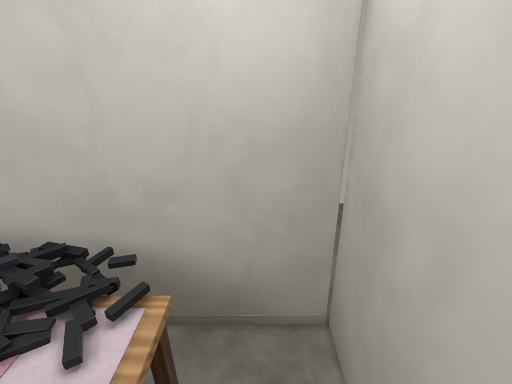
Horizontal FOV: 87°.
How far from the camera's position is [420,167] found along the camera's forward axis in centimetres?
72.2

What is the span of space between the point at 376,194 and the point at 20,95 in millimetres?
1567

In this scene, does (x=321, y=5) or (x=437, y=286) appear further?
(x=321, y=5)

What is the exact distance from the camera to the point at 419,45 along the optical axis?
0.719 metres

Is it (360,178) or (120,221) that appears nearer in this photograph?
(360,178)

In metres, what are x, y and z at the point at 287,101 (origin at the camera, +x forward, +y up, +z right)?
(1.202, 0.402, 0.140)

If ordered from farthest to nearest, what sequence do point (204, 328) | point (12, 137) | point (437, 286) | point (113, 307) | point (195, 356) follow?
1. point (204, 328)
2. point (195, 356)
3. point (12, 137)
4. point (113, 307)
5. point (437, 286)

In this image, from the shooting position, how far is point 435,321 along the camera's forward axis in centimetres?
66.8

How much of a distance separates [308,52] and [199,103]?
1.679 ft

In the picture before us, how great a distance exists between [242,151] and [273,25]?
0.535 metres

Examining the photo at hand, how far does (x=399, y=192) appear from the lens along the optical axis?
83.3 centimetres

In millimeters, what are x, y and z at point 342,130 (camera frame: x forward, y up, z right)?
(1251, 284, 399)

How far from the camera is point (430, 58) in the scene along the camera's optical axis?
2.211 ft

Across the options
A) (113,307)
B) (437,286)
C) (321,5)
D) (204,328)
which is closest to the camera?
(437,286)

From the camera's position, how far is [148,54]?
113.3 cm

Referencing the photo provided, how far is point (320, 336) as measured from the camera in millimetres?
1659

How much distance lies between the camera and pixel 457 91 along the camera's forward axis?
58.4 centimetres

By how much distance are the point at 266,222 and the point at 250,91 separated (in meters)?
0.663

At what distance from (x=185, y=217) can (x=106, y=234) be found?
18.12 inches

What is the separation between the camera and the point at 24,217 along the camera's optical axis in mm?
1453

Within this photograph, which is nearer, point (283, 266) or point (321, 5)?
point (321, 5)

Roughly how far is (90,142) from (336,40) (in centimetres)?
119.2

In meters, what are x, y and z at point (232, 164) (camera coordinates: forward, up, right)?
(1.322, 0.134, -0.115)
